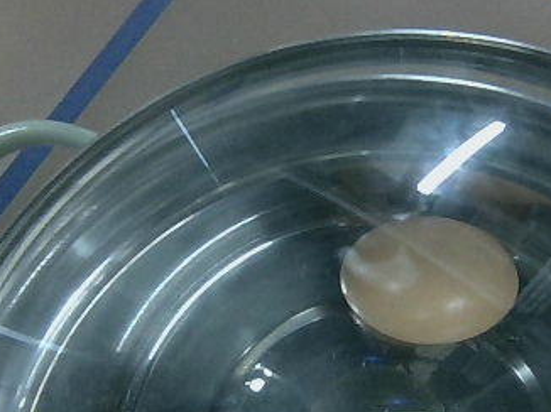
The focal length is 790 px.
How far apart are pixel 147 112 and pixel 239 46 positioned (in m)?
0.156

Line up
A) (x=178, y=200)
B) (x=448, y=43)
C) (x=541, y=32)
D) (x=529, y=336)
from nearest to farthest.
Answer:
(x=448, y=43) → (x=178, y=200) → (x=529, y=336) → (x=541, y=32)

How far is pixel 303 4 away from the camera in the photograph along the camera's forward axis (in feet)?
1.128

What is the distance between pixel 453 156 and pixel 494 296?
6.8 cm

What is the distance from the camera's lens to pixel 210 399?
0.919ft

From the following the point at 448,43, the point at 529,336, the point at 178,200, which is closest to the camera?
the point at 448,43

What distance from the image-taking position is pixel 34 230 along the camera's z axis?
0.658ft

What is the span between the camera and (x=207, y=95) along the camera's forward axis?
0.649ft

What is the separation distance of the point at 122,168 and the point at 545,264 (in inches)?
5.38

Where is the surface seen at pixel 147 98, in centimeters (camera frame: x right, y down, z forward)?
(-5.3, -4.5, 34.6)

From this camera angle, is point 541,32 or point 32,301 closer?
point 32,301

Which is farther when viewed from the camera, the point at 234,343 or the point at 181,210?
the point at 234,343

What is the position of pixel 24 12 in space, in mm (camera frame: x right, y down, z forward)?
(-106, -82, 356)

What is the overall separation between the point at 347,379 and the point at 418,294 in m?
0.049

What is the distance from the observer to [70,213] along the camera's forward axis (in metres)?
0.202

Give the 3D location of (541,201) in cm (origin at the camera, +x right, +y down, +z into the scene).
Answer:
(7.6, -0.1, 22.0)

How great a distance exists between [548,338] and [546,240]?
4.9 centimetres

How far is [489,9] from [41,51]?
0.626 feet

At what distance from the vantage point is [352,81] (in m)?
0.199

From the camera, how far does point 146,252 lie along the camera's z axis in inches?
8.62

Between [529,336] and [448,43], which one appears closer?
[448,43]

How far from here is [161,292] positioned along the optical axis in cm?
23.6

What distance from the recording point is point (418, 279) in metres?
0.258
